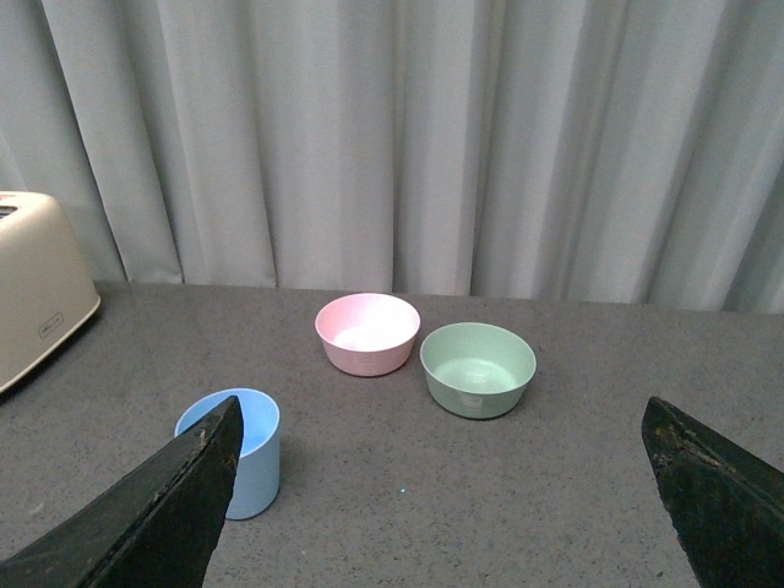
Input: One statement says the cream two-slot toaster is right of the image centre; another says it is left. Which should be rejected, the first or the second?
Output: The first
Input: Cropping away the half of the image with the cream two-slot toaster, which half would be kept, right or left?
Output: Right
